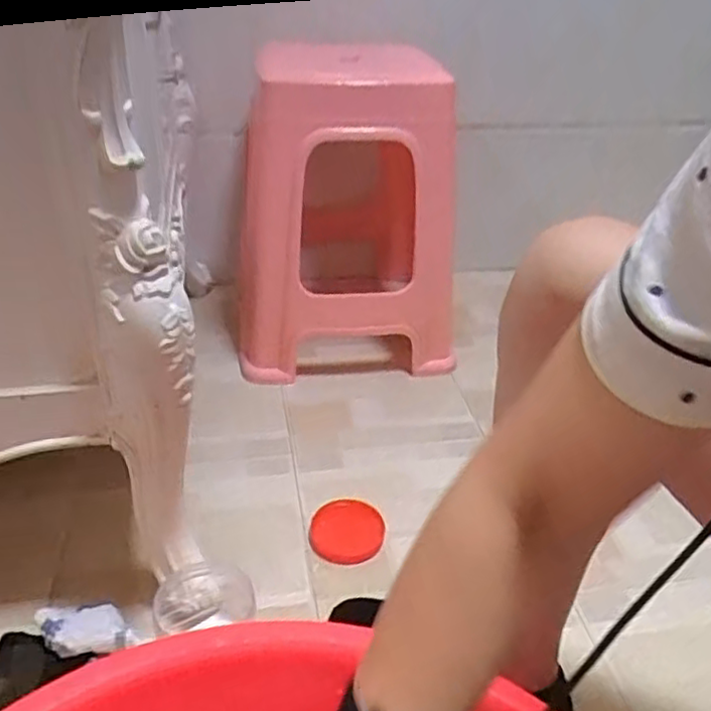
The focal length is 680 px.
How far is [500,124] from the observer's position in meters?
1.328

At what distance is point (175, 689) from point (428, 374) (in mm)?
761

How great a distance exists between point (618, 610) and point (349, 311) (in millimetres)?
599

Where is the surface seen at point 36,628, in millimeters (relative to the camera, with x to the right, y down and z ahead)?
(-342, 294, 735)

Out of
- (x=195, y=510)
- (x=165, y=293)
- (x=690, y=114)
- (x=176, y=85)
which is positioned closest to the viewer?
(x=165, y=293)

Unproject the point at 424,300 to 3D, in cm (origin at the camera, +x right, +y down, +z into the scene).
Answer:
(11.7, -9.3, 116.6)

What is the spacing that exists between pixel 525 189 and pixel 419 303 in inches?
19.21

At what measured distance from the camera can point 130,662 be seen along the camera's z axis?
1.701ft

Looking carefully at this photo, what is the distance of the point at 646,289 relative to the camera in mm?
274

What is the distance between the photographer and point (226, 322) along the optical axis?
1348 millimetres

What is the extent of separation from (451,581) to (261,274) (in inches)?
31.74

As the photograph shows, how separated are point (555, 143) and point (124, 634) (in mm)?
1250

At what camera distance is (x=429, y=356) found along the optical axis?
47.82 inches

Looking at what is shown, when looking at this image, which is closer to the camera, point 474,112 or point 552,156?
point 474,112

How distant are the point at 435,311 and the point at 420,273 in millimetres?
98

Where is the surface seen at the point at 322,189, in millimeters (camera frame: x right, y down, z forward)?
(-54, -274, 1134)

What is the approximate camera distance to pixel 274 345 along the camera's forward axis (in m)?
1.157

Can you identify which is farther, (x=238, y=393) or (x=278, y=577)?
(x=238, y=393)

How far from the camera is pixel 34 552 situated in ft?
3.039

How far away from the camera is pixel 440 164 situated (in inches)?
40.92

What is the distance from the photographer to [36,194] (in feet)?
1.748

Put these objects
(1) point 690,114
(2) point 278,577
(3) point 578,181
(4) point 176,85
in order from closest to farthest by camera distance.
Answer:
1. (2) point 278,577
2. (4) point 176,85
3. (1) point 690,114
4. (3) point 578,181
